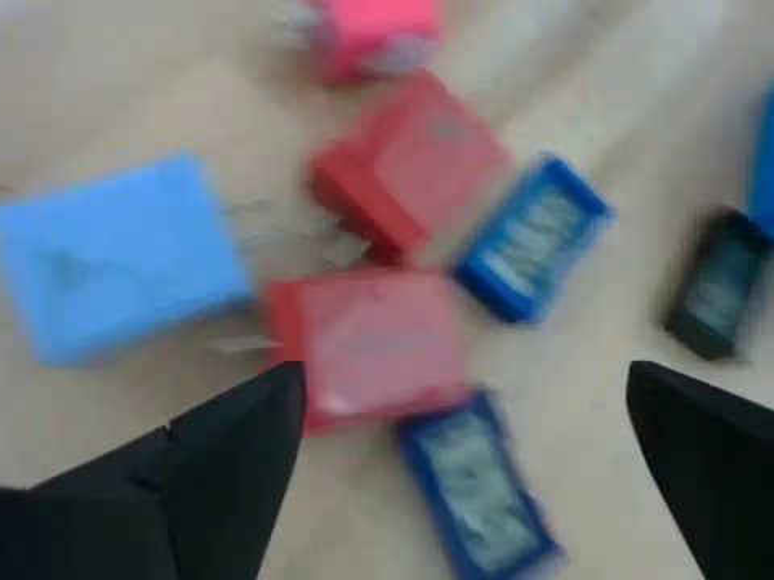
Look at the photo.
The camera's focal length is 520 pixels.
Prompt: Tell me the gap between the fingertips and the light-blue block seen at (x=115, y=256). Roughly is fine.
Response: 10 centimeters

